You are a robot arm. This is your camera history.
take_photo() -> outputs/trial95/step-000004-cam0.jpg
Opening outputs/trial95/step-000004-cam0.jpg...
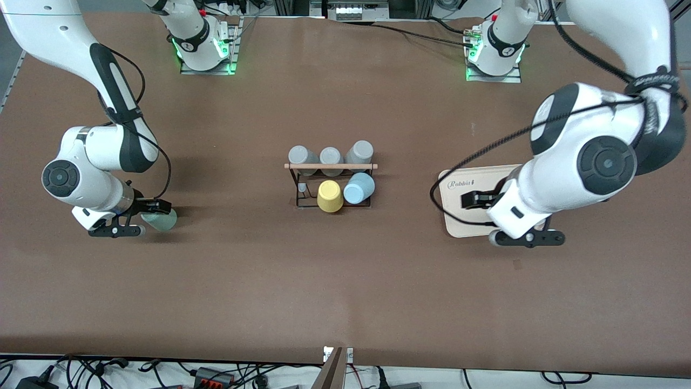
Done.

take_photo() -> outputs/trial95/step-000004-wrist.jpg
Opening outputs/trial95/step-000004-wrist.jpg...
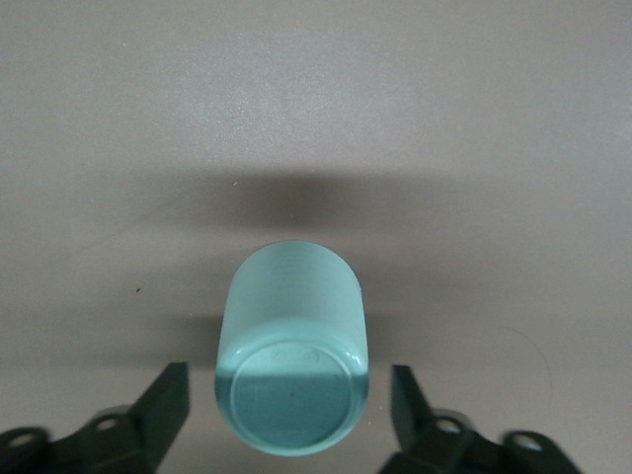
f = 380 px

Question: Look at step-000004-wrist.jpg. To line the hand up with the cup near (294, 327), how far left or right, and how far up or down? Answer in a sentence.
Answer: Adjust 0.2 cm right and 3.3 cm up.

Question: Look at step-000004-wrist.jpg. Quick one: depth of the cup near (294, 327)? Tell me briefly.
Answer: 13.1 cm or so.

